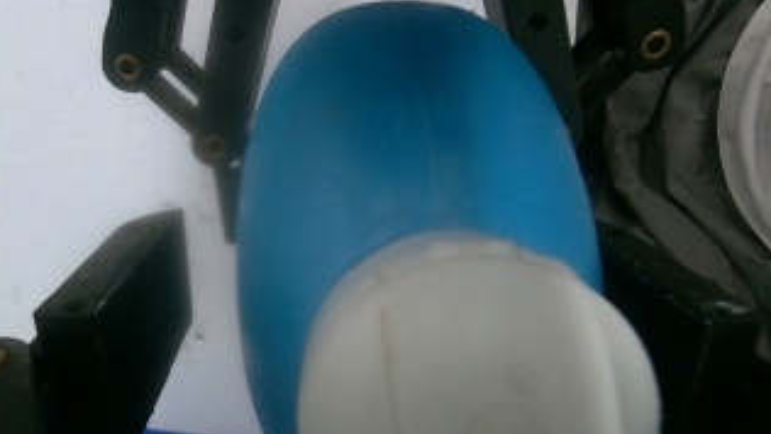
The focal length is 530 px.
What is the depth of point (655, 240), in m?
0.449
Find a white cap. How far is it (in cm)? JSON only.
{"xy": [479, 408], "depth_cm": 4.4}
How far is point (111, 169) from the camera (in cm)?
41.1
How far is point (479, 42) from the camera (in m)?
0.069
